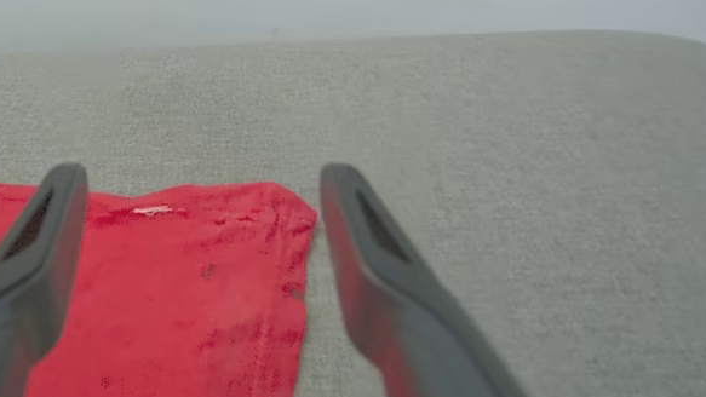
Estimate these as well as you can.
Which is the far one, the spot at (38, 142) or the spot at (497, 40)?
Answer: The spot at (497, 40)
Looking at this photo, would you say the spot at (360, 390) is nearer to the camera than the spot at (552, 143)?
Answer: Yep
So how far away from us is the spot at (435, 12) in this picture? A rough figure will do.
Answer: 625 mm
